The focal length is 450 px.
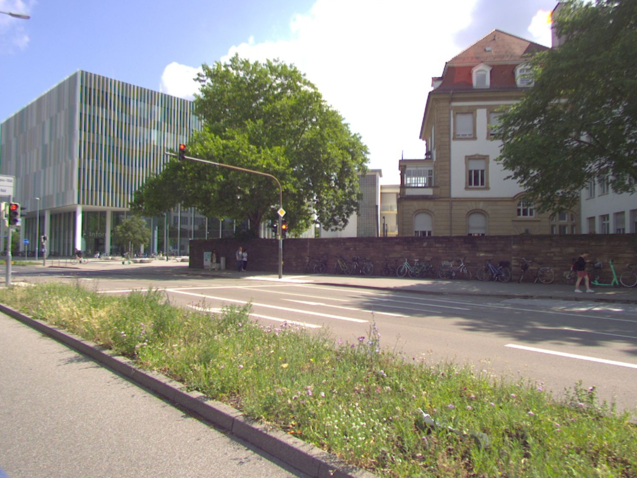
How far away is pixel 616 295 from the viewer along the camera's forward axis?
16168 mm

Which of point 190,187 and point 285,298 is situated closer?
point 285,298

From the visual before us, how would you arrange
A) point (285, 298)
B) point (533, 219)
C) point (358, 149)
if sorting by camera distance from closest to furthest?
1. point (285, 298)
2. point (358, 149)
3. point (533, 219)

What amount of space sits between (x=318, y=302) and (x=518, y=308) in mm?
6196

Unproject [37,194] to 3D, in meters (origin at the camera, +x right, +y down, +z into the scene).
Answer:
(-49.13, -7.62, 81.21)

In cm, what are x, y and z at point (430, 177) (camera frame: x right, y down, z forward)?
(1125, -593, 4457)

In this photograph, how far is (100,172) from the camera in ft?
236

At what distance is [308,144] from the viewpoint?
3107 cm

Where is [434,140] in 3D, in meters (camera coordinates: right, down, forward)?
(10.58, -8.70, 40.56)

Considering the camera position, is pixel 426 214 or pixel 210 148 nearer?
pixel 210 148

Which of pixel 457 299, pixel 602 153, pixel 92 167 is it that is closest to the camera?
pixel 457 299

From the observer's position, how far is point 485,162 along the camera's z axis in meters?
39.0

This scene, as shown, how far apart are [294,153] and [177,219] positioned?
5322cm

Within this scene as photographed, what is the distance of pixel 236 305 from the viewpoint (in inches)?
483

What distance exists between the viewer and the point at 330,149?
104 ft

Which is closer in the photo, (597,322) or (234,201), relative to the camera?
(597,322)

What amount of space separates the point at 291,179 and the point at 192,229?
2108 inches

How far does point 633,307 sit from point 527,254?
7358 millimetres

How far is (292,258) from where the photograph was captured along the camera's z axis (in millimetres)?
30961

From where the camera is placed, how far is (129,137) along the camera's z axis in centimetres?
7503

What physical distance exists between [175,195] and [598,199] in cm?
3209

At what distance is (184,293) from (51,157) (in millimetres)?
73879

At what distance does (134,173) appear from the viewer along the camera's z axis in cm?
7581
